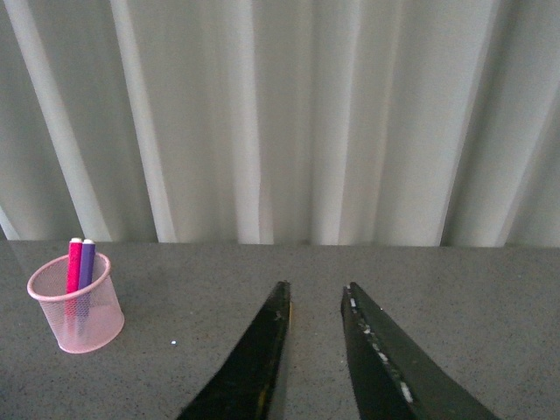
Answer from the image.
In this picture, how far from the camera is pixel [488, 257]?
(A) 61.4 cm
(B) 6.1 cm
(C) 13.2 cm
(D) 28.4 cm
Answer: A
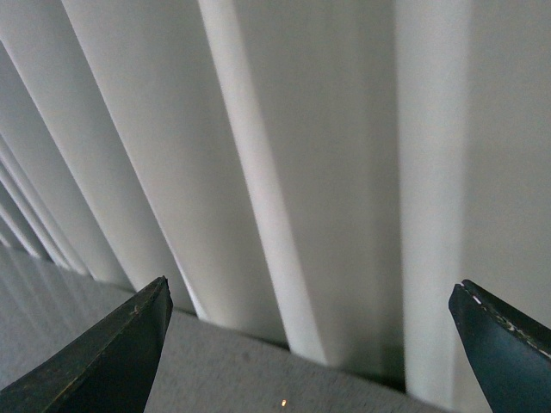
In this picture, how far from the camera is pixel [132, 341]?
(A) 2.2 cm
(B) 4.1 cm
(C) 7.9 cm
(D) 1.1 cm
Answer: C
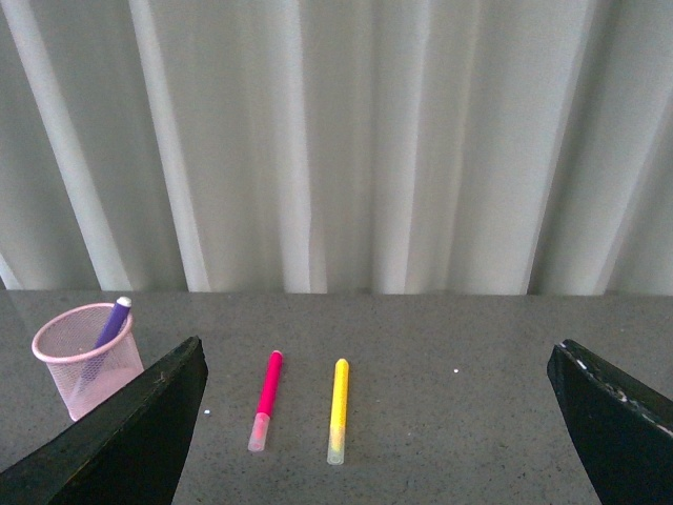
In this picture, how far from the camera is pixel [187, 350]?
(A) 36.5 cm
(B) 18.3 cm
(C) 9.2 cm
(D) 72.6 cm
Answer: C
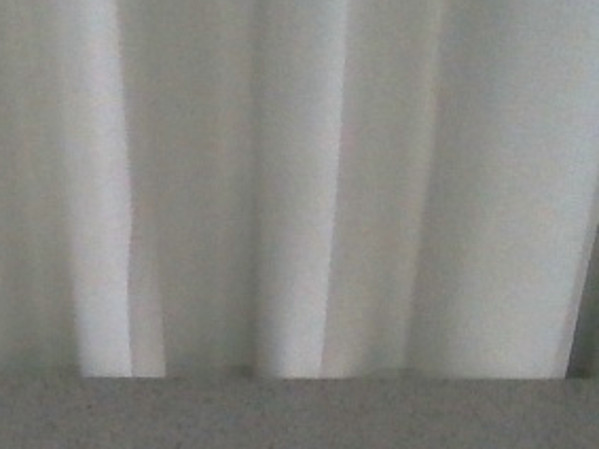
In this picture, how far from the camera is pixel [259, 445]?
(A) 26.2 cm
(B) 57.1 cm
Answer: B
